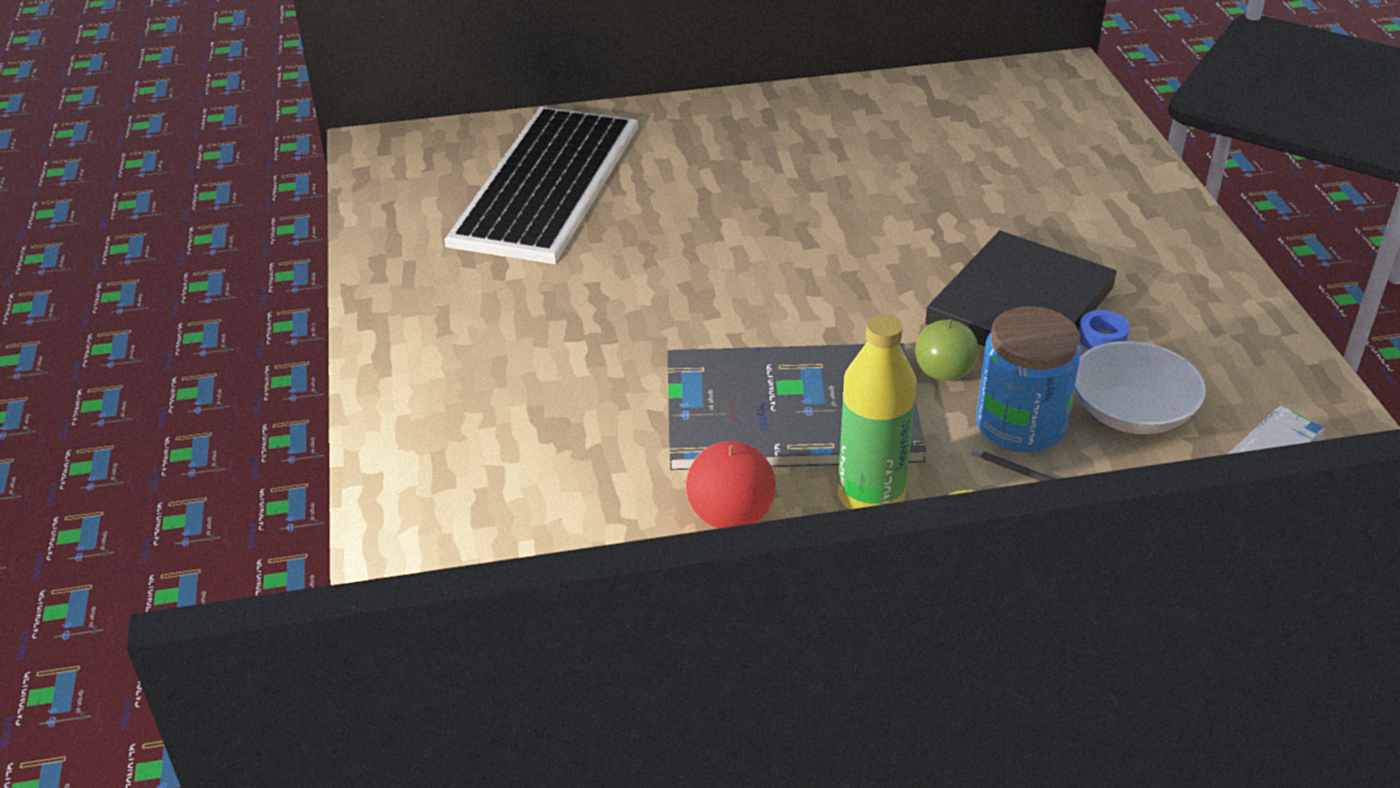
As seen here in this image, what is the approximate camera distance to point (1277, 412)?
1428mm

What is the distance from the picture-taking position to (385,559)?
53.18 inches

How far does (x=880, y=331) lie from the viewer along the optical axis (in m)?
1.275

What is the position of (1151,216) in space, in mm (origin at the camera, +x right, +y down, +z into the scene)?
(513, -202, 1742)

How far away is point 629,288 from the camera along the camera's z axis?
5.420 ft

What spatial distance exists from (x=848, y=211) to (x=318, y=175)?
6.210ft

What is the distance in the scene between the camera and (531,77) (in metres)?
1.925

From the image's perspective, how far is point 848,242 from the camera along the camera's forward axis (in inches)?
67.40

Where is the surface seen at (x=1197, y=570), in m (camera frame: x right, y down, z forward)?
(0.249, 0.088, 0.768)

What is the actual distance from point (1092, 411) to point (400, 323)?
0.710 metres

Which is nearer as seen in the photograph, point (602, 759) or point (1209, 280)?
point (602, 759)

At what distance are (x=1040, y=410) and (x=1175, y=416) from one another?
0.513 feet

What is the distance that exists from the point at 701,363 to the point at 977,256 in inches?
13.34

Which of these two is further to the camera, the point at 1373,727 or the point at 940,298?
the point at 940,298

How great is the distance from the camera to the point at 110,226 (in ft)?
10.509

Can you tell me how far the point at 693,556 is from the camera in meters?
0.700

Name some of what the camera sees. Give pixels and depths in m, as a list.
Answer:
- book (764, 403): 1.482 m
- keyboard (543, 186): 1.779 m

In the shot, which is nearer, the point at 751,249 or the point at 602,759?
the point at 602,759
